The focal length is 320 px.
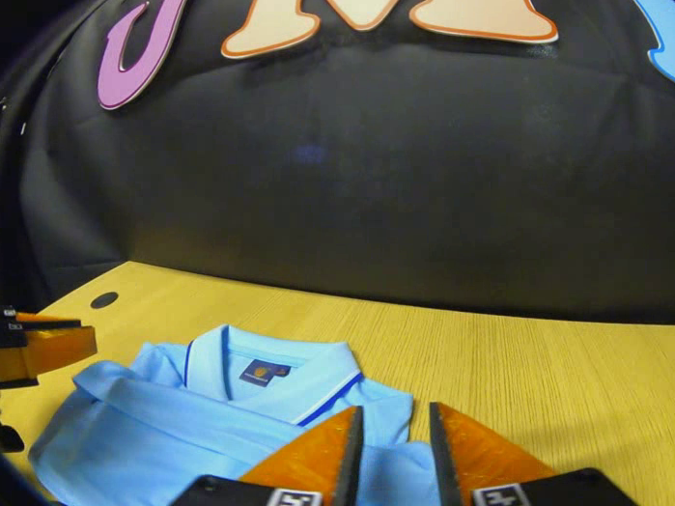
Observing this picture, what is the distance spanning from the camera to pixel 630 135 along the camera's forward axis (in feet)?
0.600

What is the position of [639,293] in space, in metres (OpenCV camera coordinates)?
(0.361, 0.048, 0.236)

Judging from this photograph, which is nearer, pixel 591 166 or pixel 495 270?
pixel 591 166

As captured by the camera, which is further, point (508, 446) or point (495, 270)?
point (495, 270)

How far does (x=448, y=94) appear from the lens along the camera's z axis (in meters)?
0.244

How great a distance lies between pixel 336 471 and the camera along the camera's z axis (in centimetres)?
7.9

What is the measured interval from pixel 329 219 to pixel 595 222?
289mm

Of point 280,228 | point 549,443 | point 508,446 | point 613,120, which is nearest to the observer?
point 508,446

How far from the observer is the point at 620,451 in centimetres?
10.5

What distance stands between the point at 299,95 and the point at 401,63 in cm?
10.9

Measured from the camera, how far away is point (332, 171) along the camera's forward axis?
31.4 centimetres

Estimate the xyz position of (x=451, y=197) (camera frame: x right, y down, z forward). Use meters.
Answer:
(0.110, -0.064, 0.284)

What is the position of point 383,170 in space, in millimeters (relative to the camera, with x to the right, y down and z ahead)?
(43, -94, 297)

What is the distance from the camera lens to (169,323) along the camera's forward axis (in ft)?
1.128

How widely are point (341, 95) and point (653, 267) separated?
0.419 meters

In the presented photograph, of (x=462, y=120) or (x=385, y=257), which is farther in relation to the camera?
(x=385, y=257)

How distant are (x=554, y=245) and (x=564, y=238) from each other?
0.57 inches

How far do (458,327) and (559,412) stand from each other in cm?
15.2

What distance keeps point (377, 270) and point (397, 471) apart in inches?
9.62

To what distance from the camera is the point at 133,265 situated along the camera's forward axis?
1.769ft

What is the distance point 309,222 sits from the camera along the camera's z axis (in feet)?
1.142

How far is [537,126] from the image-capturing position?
22.5cm

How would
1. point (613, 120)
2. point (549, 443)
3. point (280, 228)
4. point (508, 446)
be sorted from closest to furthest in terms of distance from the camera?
1. point (508, 446)
2. point (549, 443)
3. point (613, 120)
4. point (280, 228)
